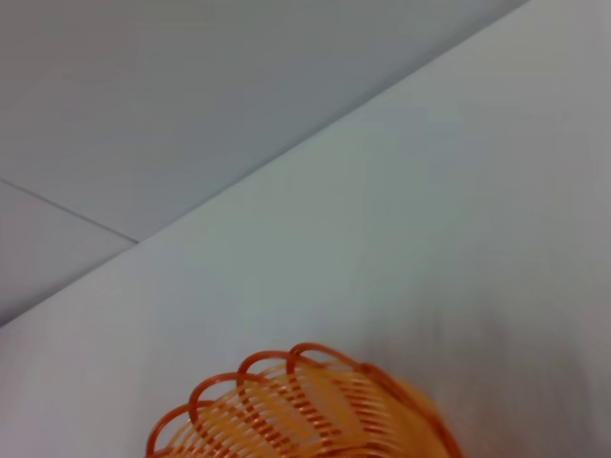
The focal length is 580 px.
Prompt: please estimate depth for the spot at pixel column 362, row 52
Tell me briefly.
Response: Somewhere near 331 mm.

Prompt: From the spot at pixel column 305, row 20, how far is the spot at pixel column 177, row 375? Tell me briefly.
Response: Just about 238 mm.

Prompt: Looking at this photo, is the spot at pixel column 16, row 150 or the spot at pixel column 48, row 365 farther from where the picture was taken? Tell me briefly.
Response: Probably the spot at pixel column 48, row 365.

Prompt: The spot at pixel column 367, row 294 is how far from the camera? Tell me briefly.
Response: That's 293 mm.

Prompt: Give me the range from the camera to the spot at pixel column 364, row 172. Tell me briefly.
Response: I'd say 338 mm.

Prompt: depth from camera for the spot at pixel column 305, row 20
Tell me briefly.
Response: I'd estimate 313 mm.

